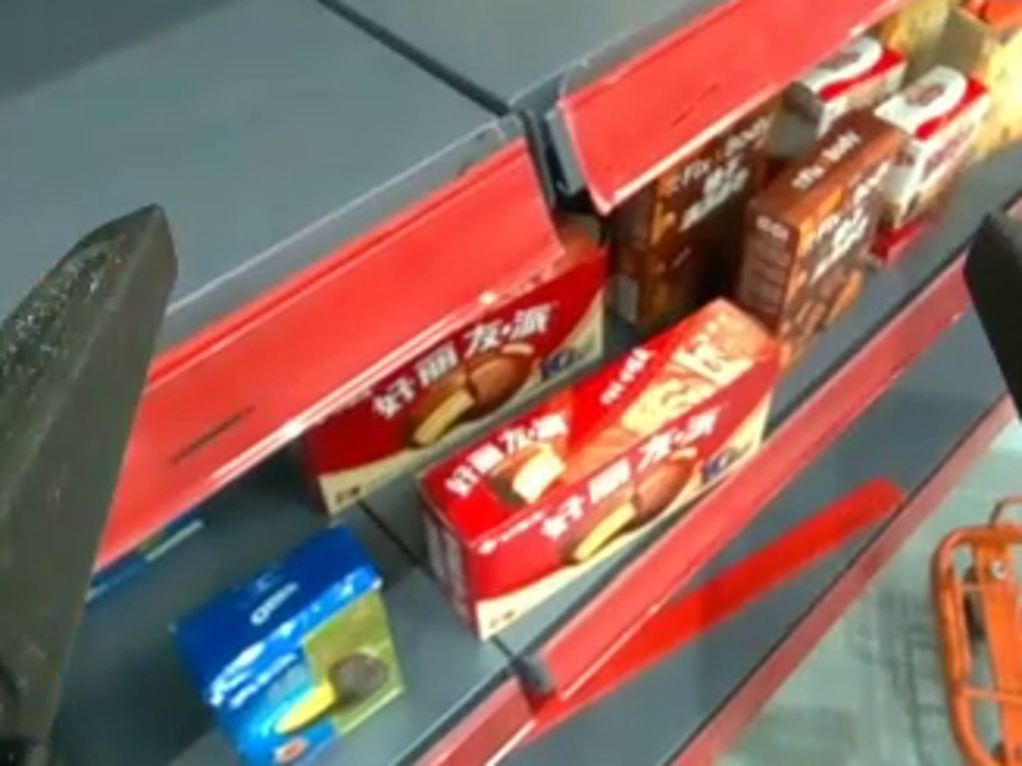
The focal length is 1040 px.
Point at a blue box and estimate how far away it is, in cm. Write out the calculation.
Location: (285, 645)
Edges: (214, 711), (382, 603)
Apparent size = sqrt((382 - 214)^2 + (711 - 603)^2) = 200 px
True size: about 9.2 cm
Depth = focal length * true size / apparent size = 1040 * 9.2 / 200 = 47.8 cm
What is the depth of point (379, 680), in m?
0.56
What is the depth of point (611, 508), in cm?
61.3
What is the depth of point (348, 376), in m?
0.28
